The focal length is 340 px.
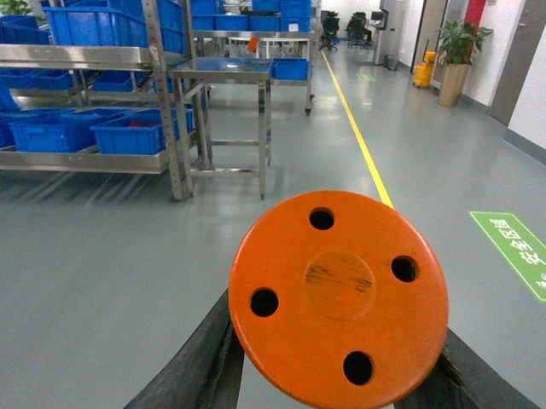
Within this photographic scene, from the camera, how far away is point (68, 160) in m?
1.926

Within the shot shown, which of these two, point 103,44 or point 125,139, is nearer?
point 103,44

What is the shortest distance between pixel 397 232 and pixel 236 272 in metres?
0.034

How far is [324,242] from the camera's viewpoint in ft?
0.227

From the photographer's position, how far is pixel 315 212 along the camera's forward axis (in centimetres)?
7.0

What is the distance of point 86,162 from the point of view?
1929 millimetres

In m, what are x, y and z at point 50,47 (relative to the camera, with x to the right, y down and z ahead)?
(-1.070, -0.777, 1.605)

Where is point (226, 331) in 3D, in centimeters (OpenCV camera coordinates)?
(-1.0, 2.4, 6.8)

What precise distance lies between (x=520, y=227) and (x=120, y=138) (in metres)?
2.361

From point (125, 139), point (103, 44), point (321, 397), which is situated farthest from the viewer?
point (125, 139)

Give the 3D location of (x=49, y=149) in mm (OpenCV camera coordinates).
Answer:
(-1317, -360, 1965)

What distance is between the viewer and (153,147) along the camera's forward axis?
1.916 metres

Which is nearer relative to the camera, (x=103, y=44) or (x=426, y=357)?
(x=426, y=357)

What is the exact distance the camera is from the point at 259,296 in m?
0.069

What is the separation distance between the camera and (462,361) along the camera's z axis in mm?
66

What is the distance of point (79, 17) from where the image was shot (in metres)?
1.569

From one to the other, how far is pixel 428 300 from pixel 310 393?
28 mm

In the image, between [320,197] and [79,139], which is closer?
[320,197]

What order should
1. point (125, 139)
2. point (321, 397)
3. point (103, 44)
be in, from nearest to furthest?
point (321, 397) → point (103, 44) → point (125, 139)

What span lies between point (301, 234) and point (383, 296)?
0.020 metres

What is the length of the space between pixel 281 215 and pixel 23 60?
6.994 feet

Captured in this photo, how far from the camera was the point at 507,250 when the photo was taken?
181.5cm

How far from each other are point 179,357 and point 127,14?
1999 millimetres
